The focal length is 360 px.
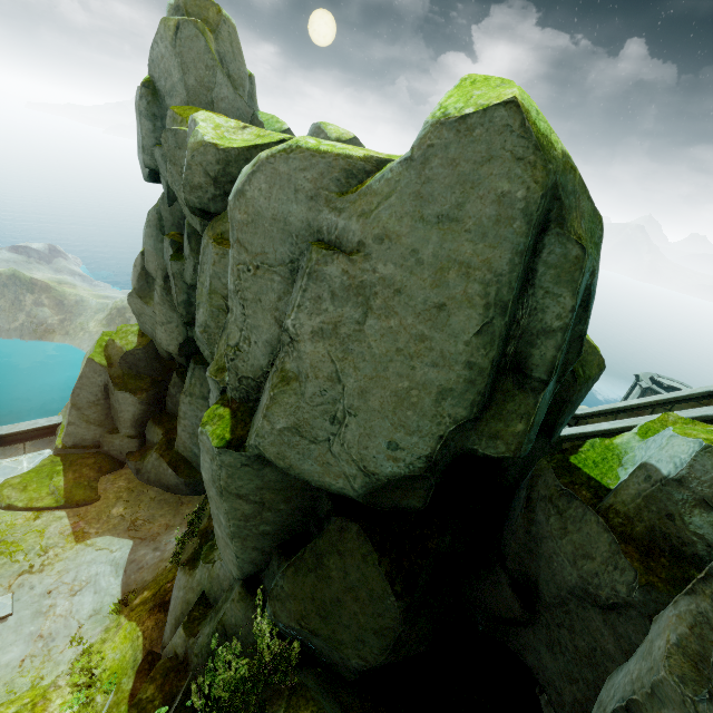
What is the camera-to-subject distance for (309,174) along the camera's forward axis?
445 centimetres

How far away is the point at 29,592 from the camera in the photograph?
13219 mm

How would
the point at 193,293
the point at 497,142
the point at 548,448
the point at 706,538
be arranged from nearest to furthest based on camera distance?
the point at 497,142 → the point at 706,538 → the point at 548,448 → the point at 193,293

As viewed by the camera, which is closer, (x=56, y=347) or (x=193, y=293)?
(x=193, y=293)

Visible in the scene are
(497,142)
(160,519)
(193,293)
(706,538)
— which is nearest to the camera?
(497,142)

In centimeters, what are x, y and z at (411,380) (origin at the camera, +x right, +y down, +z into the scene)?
(68, 29, 437)

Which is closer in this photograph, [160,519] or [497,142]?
[497,142]

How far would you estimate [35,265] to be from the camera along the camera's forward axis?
5647 centimetres

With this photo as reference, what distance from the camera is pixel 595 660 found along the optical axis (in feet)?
16.1

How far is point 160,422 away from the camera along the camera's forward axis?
744 inches

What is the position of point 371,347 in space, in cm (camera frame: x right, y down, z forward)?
(19, -12, 440)

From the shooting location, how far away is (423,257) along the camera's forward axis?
400 cm

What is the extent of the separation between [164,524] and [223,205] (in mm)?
15024

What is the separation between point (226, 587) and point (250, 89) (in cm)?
1808

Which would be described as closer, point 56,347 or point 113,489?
point 113,489

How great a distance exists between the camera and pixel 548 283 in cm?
419

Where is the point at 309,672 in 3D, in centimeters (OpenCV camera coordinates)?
(-83, 552, 623)

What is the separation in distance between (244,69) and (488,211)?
1519 cm

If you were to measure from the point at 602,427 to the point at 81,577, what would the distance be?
20689 millimetres

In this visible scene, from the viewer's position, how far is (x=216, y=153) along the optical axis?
25.7 feet

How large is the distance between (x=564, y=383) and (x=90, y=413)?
2133 centimetres

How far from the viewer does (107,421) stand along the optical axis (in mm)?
18922

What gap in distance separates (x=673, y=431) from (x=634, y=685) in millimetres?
3325
